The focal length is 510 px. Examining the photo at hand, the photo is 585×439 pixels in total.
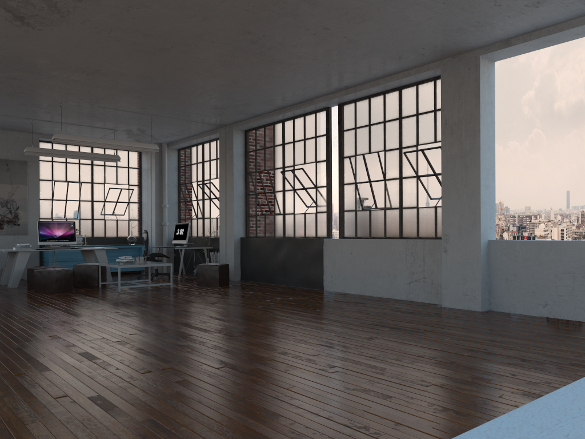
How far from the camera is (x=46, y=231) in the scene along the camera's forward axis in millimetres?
10064

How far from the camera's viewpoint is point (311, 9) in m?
5.16

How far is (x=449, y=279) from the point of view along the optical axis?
21.7 ft

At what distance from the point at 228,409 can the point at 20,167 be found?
1039 centimetres

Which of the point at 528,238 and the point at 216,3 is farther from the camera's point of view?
the point at 528,238

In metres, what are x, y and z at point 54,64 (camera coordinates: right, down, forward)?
(-3.18, -2.26, 6.78)

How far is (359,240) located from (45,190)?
25.9ft

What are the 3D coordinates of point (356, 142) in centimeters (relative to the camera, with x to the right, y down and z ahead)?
(105, -150, 831)

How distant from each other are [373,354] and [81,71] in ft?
18.7

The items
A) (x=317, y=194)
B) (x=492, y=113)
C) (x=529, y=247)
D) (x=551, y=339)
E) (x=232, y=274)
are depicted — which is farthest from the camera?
(x=232, y=274)

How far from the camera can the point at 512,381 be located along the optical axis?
3.34 m

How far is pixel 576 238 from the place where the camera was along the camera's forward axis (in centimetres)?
3044

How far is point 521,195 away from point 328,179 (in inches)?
1135

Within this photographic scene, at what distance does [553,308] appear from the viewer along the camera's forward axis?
578 centimetres

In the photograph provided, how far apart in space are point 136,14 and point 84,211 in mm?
8139

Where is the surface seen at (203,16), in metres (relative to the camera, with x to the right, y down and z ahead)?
(-0.93, -2.27, 5.32)

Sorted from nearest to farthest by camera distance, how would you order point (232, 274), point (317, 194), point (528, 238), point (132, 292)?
point (132, 292) → point (317, 194) → point (232, 274) → point (528, 238)

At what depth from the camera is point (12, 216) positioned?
11.1 metres

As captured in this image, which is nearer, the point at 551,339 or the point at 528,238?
the point at 551,339

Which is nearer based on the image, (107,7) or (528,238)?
(107,7)

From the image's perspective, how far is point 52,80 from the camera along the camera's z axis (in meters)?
7.48

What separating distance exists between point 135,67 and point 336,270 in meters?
4.36

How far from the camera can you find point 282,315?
6.04 meters
